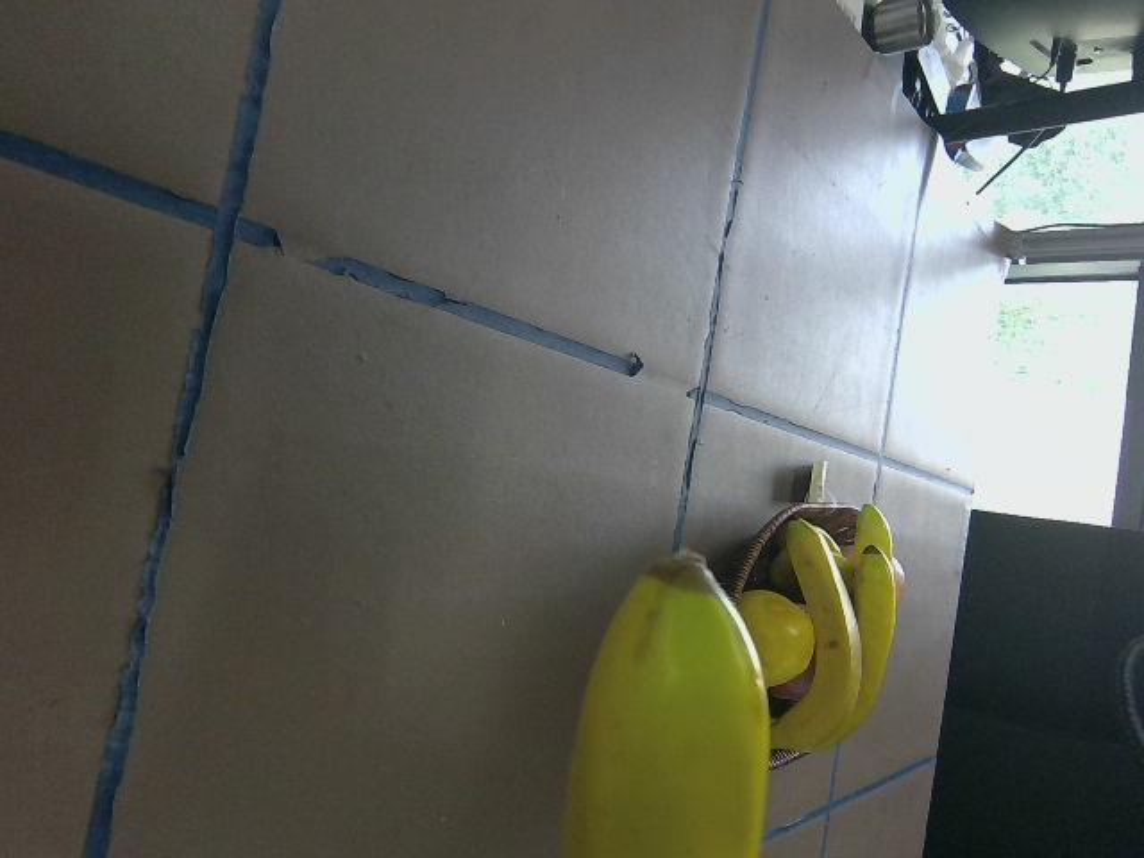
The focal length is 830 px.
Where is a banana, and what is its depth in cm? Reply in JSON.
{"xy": [815, 719], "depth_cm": 65.9}
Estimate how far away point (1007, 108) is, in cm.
108.7
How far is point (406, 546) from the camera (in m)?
0.45
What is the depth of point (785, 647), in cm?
64.1
